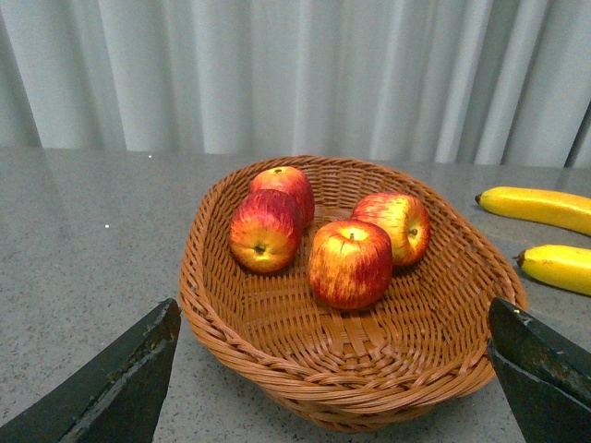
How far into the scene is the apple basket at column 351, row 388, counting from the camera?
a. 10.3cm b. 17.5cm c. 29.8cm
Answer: b. 17.5cm
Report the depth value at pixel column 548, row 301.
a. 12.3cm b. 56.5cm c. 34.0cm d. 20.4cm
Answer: c. 34.0cm
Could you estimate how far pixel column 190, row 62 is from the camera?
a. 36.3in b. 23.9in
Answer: b. 23.9in
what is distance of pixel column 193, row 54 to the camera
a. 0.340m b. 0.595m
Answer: b. 0.595m
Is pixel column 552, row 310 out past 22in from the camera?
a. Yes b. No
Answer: b. No
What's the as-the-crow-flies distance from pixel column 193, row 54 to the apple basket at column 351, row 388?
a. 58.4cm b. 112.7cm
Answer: a. 58.4cm
